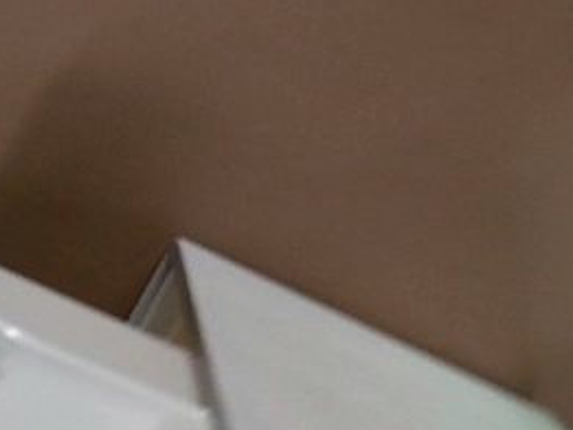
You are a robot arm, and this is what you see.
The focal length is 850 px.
What's the distance to the spot at column 326, row 341 from the camera position?

approx. 579 millimetres

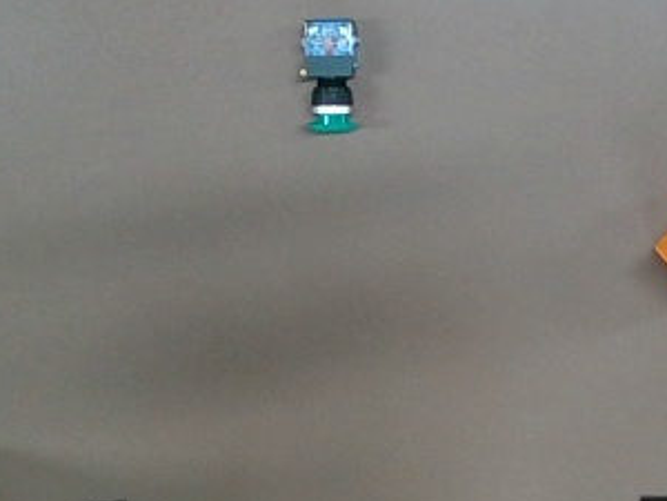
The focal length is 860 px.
What's the distance to the spot at column 352, row 165 from the camera position?

approx. 643 millimetres

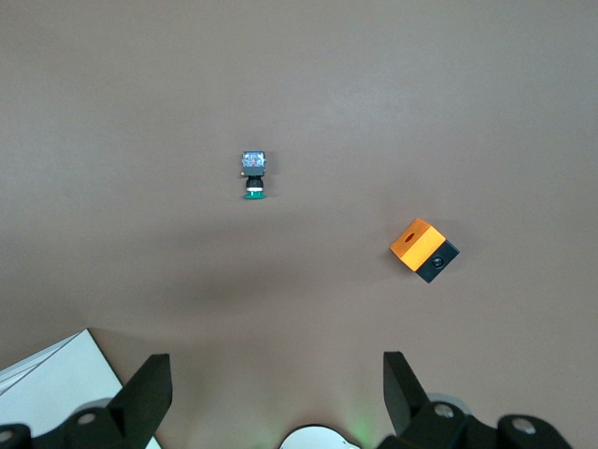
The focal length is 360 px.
What's the distance to the spot at column 460, row 276 from the camera position?

approx. 656 millimetres

